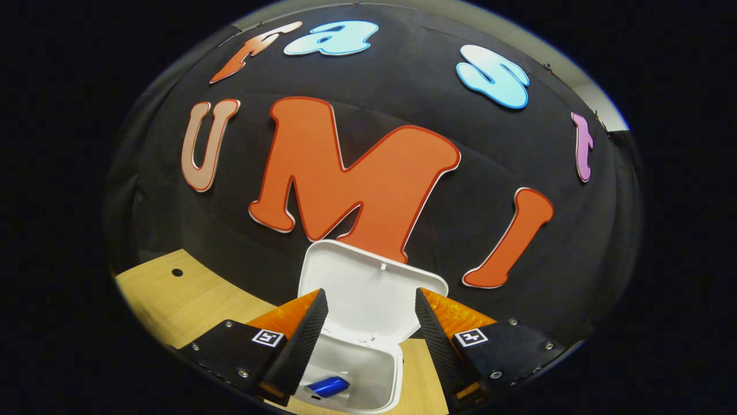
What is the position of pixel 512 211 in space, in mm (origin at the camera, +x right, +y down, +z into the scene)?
(281, -4, 290)

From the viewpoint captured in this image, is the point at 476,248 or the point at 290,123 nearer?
the point at 290,123

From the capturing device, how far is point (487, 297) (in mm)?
370

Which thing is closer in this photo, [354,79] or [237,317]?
[354,79]

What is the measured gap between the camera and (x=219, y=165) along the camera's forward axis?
0.295 m

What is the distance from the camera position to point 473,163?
27.0 centimetres

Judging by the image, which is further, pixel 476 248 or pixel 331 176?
pixel 476 248

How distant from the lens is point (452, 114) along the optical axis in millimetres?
248

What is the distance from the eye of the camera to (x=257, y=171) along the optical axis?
0.293 m

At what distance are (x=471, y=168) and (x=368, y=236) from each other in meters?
0.221

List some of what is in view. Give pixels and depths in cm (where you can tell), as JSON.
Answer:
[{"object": "bin", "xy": [368, 375]}, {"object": "can", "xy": [327, 386]}, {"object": "raised lid", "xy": [371, 294], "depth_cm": 20.3}]

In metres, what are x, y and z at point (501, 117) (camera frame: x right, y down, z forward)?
(0.245, -0.202, 0.237)

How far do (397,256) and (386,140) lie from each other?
227 millimetres

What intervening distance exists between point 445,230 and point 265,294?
0.508 metres

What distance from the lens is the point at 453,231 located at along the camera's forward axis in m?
0.310

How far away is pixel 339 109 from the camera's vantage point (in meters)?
0.254

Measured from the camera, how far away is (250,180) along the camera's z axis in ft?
0.986

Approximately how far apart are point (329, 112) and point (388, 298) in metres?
0.319
